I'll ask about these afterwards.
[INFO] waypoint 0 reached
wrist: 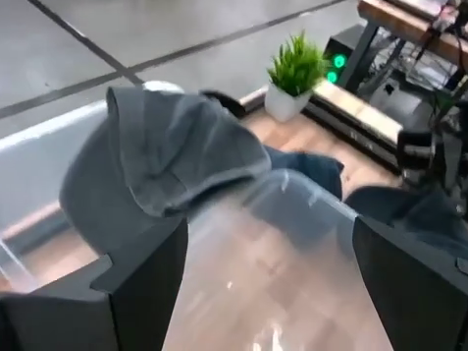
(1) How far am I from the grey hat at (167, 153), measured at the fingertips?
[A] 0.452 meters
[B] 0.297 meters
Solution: B
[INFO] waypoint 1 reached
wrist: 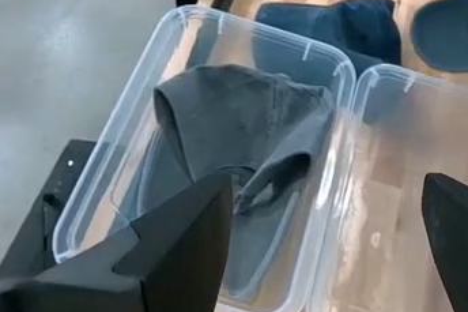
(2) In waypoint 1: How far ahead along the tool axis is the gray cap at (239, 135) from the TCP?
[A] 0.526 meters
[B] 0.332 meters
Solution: B
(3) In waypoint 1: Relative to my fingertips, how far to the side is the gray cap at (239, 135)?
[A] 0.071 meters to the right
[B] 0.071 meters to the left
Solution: B
